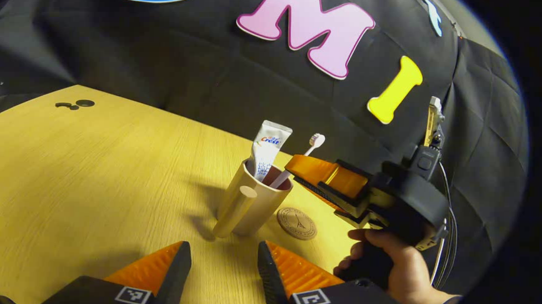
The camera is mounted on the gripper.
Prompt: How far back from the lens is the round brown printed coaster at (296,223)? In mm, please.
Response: Roughly 346mm.

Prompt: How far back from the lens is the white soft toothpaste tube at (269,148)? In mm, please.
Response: Roughly 247mm.

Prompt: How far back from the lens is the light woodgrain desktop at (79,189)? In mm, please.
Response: Roughly 157mm.

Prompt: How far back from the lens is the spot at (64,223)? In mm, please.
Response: Roughly 109mm.

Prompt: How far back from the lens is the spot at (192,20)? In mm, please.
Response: Roughly 351mm.

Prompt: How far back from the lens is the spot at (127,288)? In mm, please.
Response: Roughly 54mm.

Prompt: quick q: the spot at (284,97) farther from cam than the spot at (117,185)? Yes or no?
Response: yes

